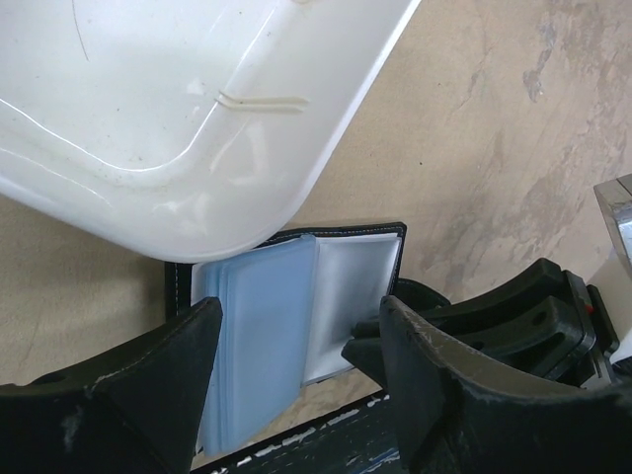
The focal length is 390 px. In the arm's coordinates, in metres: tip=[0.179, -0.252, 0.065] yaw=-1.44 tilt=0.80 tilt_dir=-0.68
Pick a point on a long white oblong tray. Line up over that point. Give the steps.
Long white oblong tray: pixel (172, 127)
Going straight down, the gripper lands at: (257, 276)
Gap right in the image ≈ -0.025 m
Gap up in the image ≈ 0.065 m
Image right, in the arm's axes = (cos(yaw), sin(yaw)) = (cos(-1.44), sin(-1.44)) = (0.130, -0.991)
Image up, in the arm's axes = (-sin(yaw), cos(yaw)) = (0.991, 0.130)
Move = gap right × image right + gap up × image up = -0.025 × (0.130, -0.991) + 0.065 × (0.991, 0.130) = (0.061, 0.033) m
New position = tip + move = (0.179, -0.252) + (0.061, 0.033) = (0.240, -0.219) m
Length of the move = √(0.061² + 0.033²) = 0.069 m
Lined up to begin with (within 0.02 m)? 0.069 ≥ 0.02, so no
